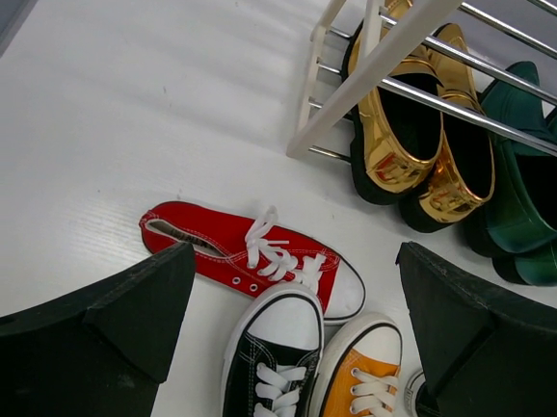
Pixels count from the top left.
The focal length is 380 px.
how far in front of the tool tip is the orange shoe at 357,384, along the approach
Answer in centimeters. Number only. 1.7
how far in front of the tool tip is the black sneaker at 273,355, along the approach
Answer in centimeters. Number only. 2.9
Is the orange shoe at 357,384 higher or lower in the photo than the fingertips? lower
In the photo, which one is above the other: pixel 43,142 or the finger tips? pixel 43,142
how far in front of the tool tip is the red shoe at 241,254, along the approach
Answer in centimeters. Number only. 10.6
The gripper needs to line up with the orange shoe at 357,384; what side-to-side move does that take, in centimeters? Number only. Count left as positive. -5.2
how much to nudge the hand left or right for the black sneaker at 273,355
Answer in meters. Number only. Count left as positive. 0.029
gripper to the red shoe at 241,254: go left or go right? left
